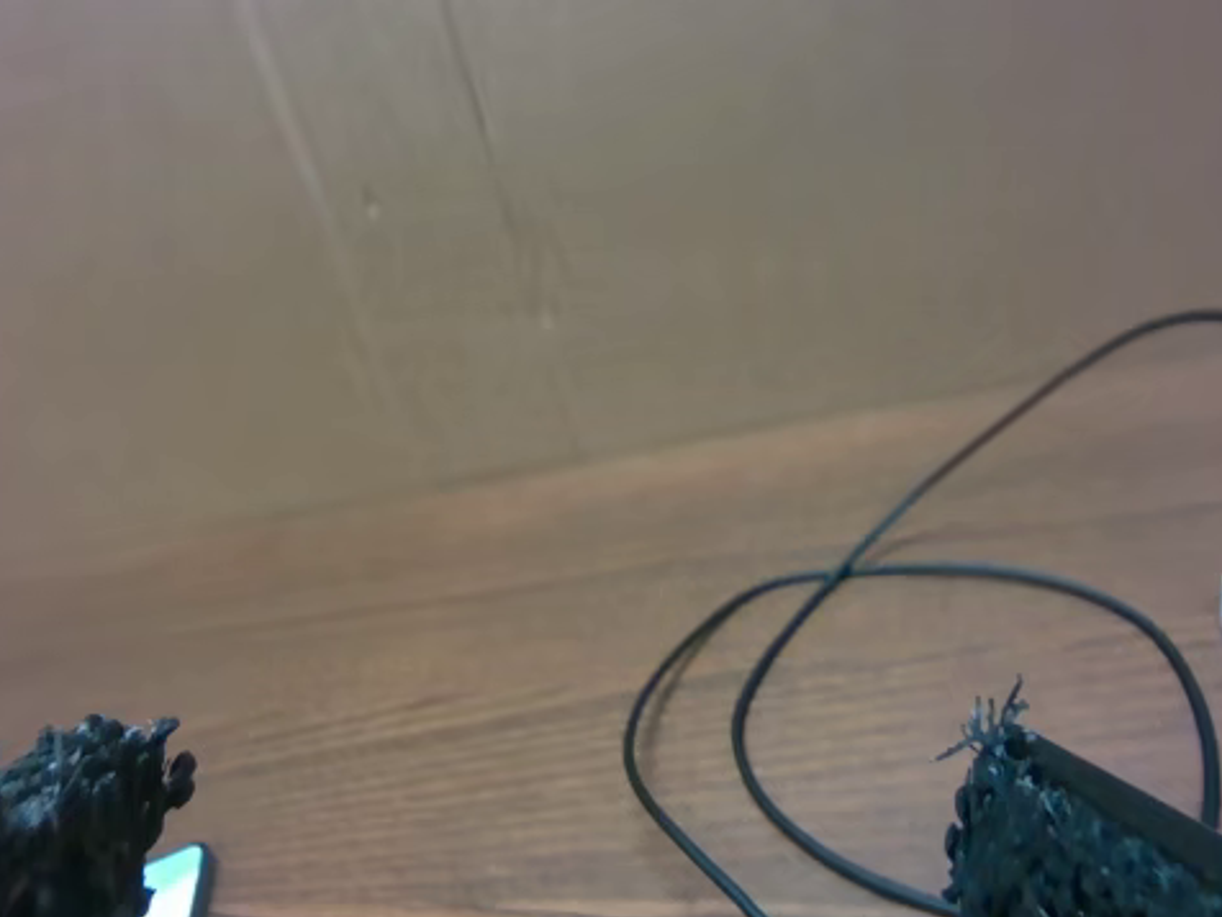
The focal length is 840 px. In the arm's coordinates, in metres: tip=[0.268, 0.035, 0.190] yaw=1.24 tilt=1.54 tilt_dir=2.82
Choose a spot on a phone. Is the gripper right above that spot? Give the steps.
Phone: pixel (180, 872)
Where the gripper would land: below the image
Gap right in the image ≈ -0.244 m
Gap up in the image ≈ 0.181 m
Image right, in the arm's axes = (cos(yaw), sin(yaw)) = (cos(1.24), sin(1.24)) = (0.325, 0.946)
Image up, in the arm's axes = (-sin(yaw), cos(yaw)) = (-0.946, 0.325)
Move = gap right * image right + gap up * image up = -0.244 * (0.325, 0.946) + 0.181 * (-0.946, 0.325) = (-0.251, -0.172) m
Target = tip + move = (0.268, 0.035) + (-0.251, -0.172) = (0.017, -0.137) m
Distance to move = sqrt((-0.251)^2 + (-0.172)^2) = 0.304 m
Lined up (within 0.02 m)? 0.304 >= 0.02, so no
